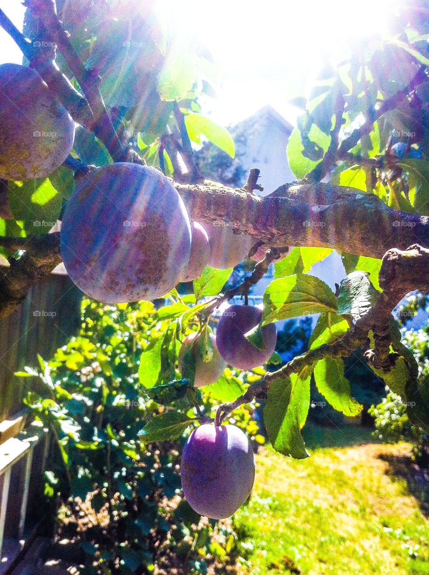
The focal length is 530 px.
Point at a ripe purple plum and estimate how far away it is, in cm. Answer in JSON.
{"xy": [125, 234], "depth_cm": 21.0}
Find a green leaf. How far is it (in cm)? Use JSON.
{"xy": [287, 414], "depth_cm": 27.8}
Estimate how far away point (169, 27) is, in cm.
26.0
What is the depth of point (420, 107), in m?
0.363
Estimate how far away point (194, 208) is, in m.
0.240
